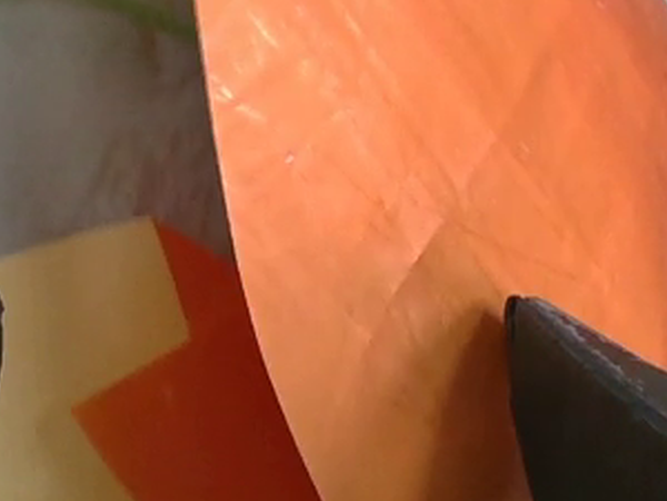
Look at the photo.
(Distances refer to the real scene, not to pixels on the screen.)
As the crow flies, pixel <485, 116> to pixel <356, 214> is 3.9 centimeters.
As the crow flies, pixel <216, 7> to pixel <147, 241> is 11.4 centimeters.
As the crow flies, pixel <198, 141> to pixel <565, 99> is 12.1 centimeters.
